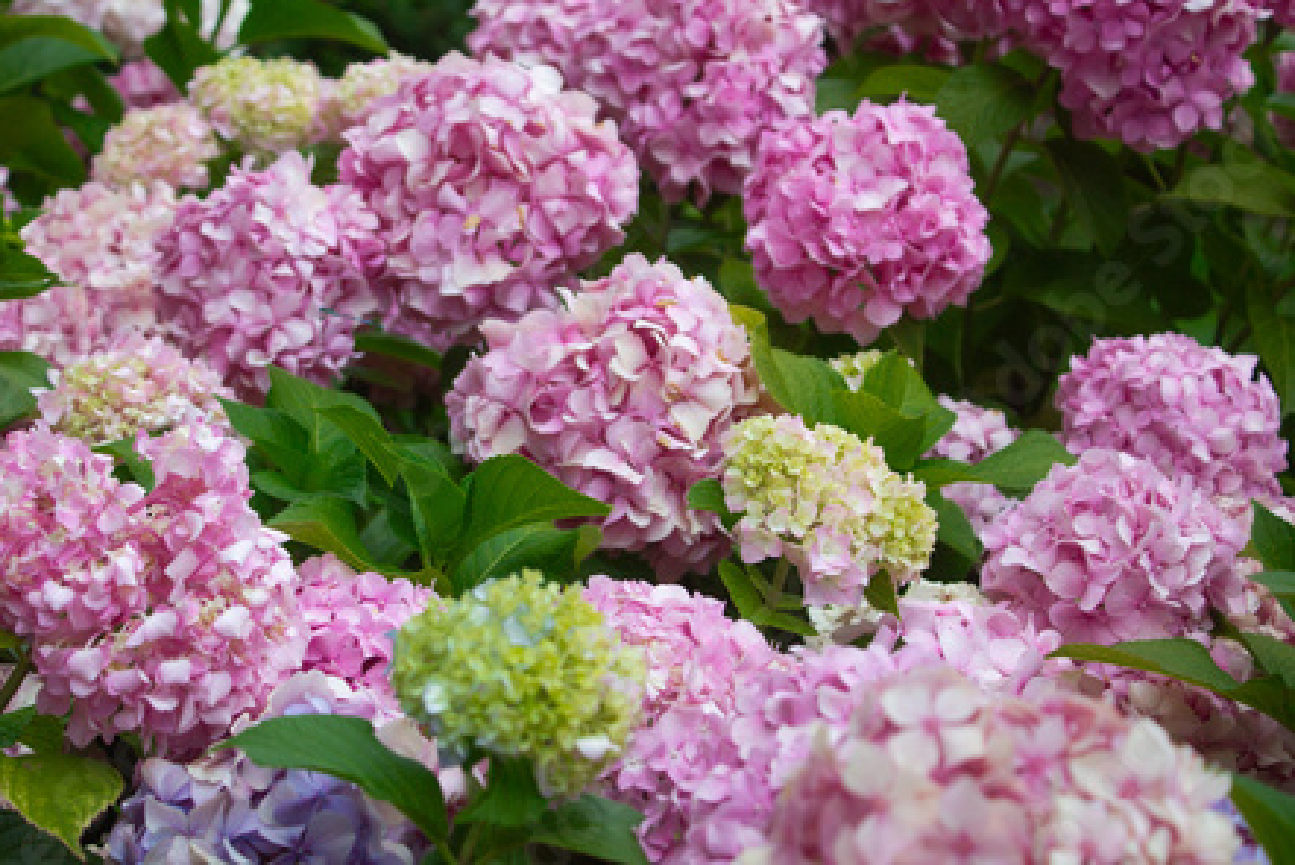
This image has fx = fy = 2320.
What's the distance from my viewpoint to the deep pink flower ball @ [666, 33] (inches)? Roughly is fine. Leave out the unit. 56
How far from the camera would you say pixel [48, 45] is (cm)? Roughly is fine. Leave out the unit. 174
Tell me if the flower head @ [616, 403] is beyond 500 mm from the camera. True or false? true
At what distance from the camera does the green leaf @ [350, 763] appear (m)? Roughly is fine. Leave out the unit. 0.90
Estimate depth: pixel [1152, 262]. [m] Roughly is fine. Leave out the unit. 1.59
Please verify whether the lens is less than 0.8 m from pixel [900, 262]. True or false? false
